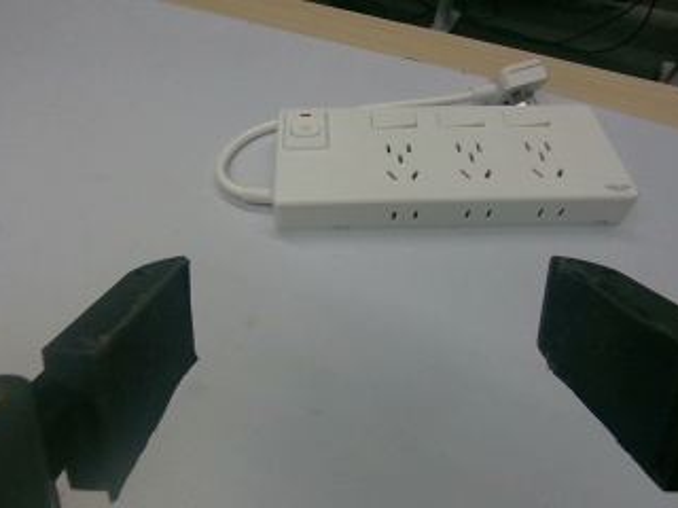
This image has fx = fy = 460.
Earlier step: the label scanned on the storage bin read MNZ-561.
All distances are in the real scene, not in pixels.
Input: how far apart the spot at x=435, y=104 and the spot at x=674, y=424
Output: Close to 29.0 cm.
Input: How far apart are the plug seen at x=518, y=75 and the spot at x=314, y=149 in real space, point to point?
Output: The distance is about 15.4 cm.
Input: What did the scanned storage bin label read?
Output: MNZ-561
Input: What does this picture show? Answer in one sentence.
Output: A white power strip with its cord and plug lies on a pale table, with two dark gripper fingers in the foreground.
Input: Given the plug seen at x=518, y=75 and the spot at x=674, y=424, return the one closer to the camera.
Output: The spot at x=674, y=424 is closer to the camera.
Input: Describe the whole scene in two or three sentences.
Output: A white power strip rests on a pale table surface that has a light wood-coloured edge. Its white cord loops out from the left end and runs behind it to a plug. Two dark gripper fingers reach in from the left and right, and a dark area with some cables is visible beyond the table.
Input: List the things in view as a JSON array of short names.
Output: ["power strip", "white cord", "plug", "table", "gripper fingers", "dark cables"]
